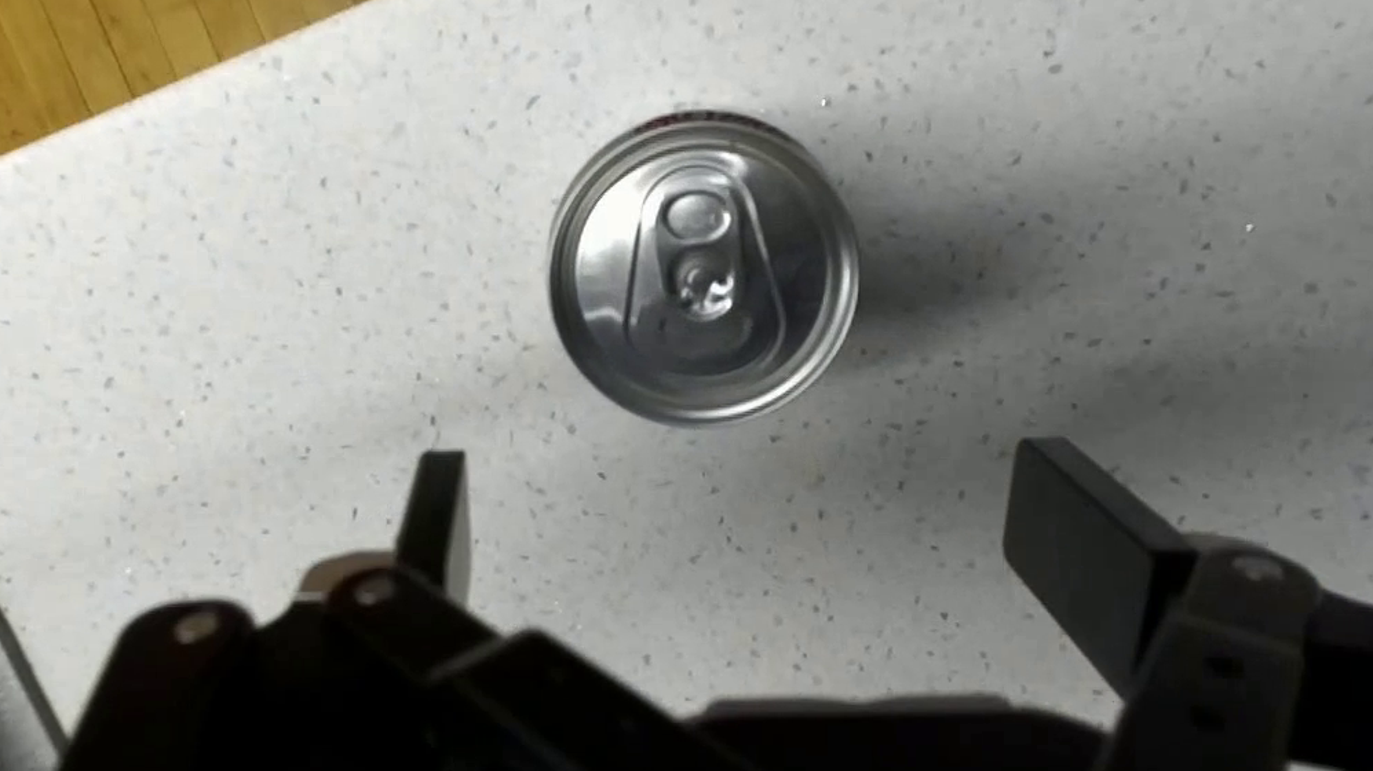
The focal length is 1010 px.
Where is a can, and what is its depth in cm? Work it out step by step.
Pixel: (703, 269)
Endpoints: (703, 112), (703, 423)
Apparent size = 423 - 112 = 311 px
True size ≈ 5.5 cm
Depth = focal length * true size / apparent size = 1010 * 5.5 / 311 = 17.9 cm
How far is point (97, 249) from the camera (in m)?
0.29
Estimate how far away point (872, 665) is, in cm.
30.1
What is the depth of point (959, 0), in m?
0.25
